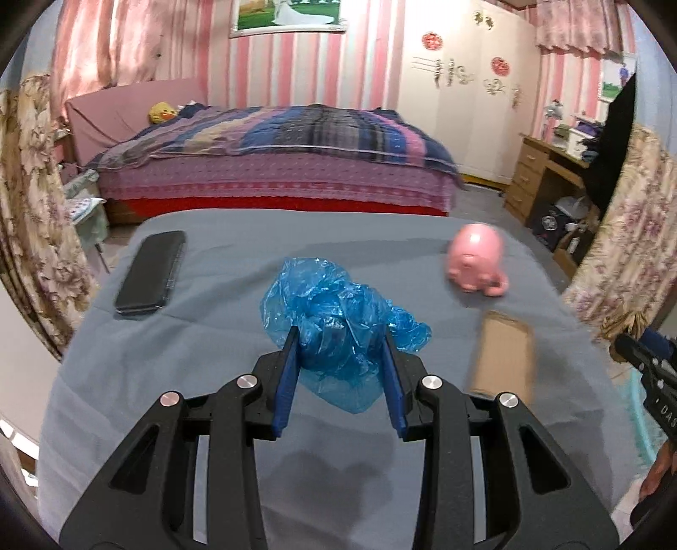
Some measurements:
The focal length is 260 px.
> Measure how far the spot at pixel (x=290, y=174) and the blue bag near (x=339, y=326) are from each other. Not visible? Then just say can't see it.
approx. 1.120m
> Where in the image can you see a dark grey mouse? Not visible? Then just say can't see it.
can't see it
